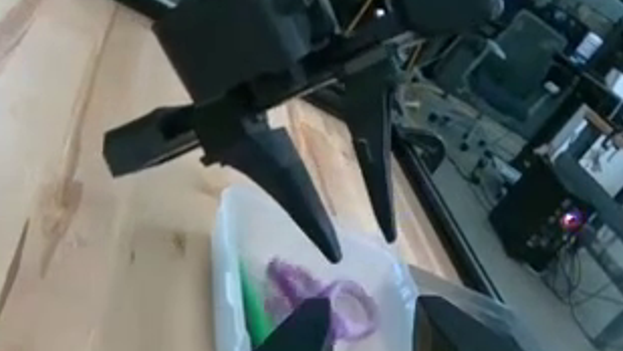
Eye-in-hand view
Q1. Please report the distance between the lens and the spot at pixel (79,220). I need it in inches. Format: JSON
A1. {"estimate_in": 13.9}

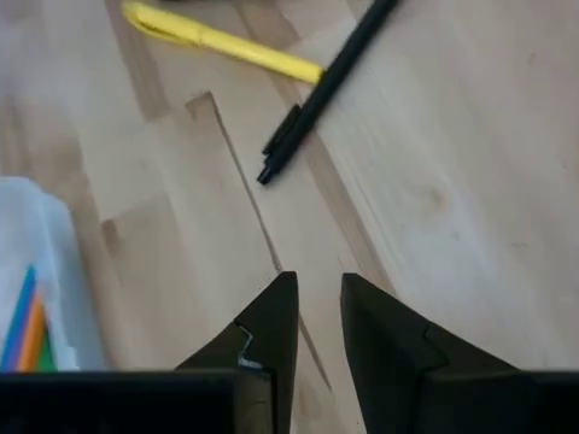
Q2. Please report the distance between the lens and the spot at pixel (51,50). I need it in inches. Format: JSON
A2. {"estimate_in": 10.0}

